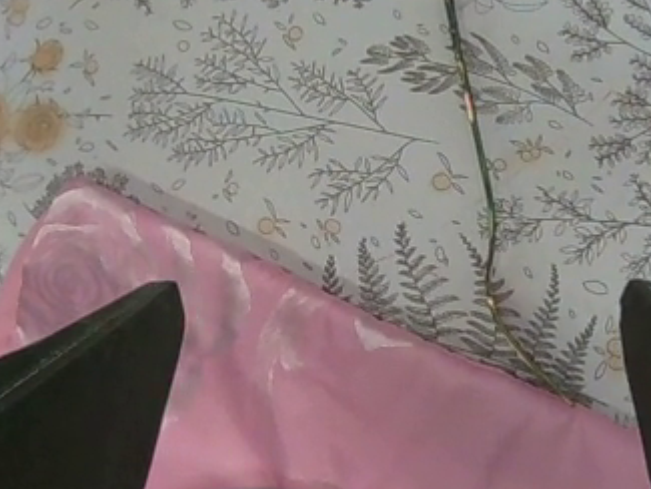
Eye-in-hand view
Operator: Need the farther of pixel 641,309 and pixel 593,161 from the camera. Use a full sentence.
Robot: Depth comparison of pixel 641,309 and pixel 593,161: the farther is pixel 593,161.
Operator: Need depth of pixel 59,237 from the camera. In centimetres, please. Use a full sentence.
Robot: Seen from the camera, pixel 59,237 lies at a depth of 39.4 cm.
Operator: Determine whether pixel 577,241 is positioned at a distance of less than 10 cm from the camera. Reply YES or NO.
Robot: NO.
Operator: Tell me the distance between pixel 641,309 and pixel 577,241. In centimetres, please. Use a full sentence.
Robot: A string stretched from pixel 641,309 to pixel 577,241 would measure 21.2 cm.
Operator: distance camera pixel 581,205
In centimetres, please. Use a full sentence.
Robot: In this image, the depth of pixel 581,205 is roughly 33.7 cm.
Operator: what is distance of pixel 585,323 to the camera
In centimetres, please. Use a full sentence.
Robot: From where the picture was taken, pixel 585,323 is about 33.2 cm away.
